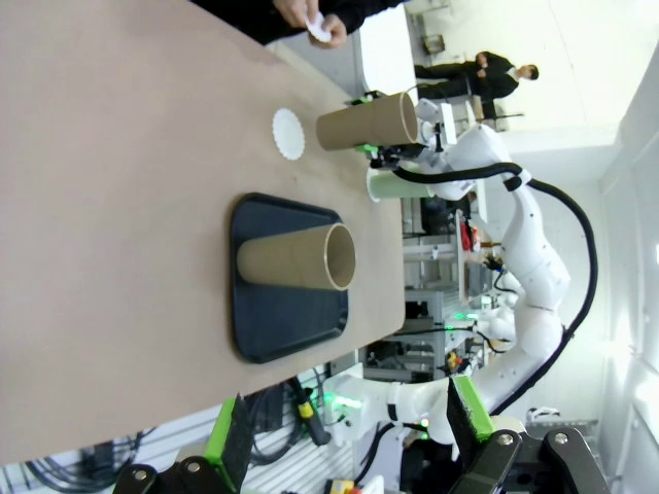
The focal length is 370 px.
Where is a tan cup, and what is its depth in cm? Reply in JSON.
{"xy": [314, 257], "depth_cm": 45.4}
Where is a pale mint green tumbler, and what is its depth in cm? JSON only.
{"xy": [383, 184], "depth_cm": 94.0}
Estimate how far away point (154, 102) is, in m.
0.40
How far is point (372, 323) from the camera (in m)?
0.95
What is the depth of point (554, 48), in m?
3.48
